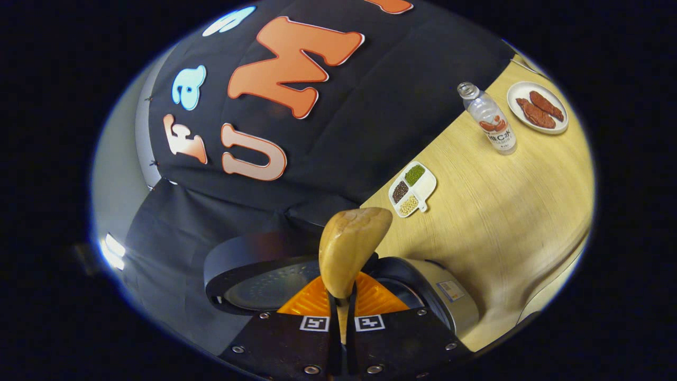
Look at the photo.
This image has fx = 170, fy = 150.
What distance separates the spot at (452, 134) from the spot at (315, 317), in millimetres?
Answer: 565
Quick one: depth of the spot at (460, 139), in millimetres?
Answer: 368
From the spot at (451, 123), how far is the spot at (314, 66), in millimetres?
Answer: 456
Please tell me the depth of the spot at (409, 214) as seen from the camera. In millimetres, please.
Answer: 449
